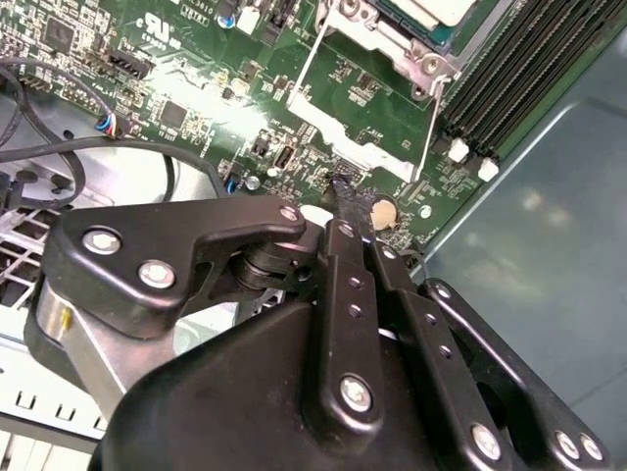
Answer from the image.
the silvery cpu cover near (387,40) depth (from camera): 17.4 cm
the surface at (139,166) depth (from camera): 22.5 cm
the surface at (480,48) depth (from camera): 18.0 cm
